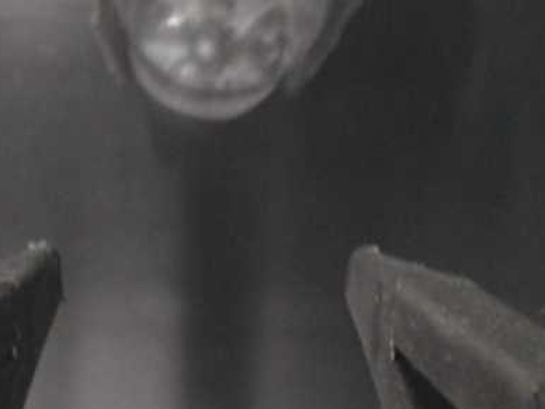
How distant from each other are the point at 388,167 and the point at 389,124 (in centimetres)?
1.8

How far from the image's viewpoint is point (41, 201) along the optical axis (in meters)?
0.38

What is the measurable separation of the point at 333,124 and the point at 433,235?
6.3 cm

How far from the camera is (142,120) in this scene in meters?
0.38

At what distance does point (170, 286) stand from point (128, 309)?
20mm

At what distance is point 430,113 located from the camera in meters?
0.39

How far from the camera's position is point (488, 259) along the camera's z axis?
0.40m

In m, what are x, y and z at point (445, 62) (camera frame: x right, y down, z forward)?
(0.073, -0.060, 0.395)

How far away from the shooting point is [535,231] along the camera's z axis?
0.40 meters

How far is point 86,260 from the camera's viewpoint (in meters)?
0.38

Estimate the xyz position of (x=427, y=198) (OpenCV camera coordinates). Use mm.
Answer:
(65, -2, 394)

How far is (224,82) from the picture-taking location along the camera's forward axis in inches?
10.73

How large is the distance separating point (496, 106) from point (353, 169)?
66 mm

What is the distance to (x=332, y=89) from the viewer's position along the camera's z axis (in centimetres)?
39.1

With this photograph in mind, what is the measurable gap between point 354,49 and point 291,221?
0.253 ft

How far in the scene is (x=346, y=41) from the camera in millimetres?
391

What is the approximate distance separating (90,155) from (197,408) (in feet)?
0.38

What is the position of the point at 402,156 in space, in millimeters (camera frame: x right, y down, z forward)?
(55, -20, 393)
